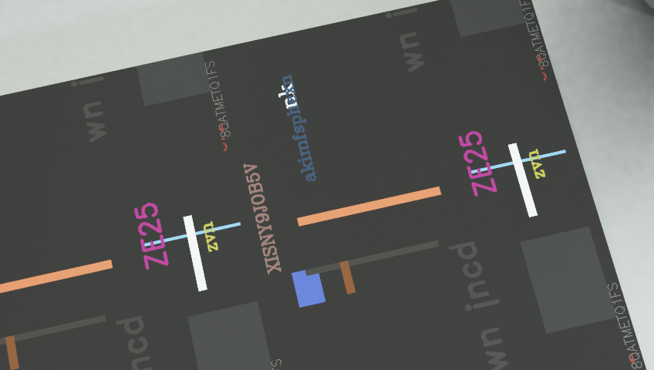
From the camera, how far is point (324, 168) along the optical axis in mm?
509

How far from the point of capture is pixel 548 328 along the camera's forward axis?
487 mm

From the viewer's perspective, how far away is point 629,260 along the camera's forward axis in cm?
52.0

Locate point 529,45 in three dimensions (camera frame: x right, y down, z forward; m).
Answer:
(0.057, -0.039, 0.522)

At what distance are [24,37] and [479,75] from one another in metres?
0.14

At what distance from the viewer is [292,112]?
51.6 cm

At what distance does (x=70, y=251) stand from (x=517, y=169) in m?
0.12

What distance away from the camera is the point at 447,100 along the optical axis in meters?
0.52

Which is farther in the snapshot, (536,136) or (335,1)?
(335,1)

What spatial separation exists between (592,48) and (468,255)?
0.09 metres

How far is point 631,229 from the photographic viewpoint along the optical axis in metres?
0.52

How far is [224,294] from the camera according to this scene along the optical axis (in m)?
0.49

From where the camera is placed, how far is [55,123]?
51.8 centimetres

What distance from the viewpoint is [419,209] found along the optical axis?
50.3 centimetres

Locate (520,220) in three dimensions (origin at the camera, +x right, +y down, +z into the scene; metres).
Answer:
(0.052, 0.009, 0.500)

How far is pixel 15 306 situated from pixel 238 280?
0.198ft

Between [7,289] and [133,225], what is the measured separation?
0.04 m

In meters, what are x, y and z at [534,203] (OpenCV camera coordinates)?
(0.056, 0.005, 0.502)

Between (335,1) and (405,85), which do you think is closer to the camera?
(405,85)

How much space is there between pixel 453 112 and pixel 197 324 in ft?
0.30
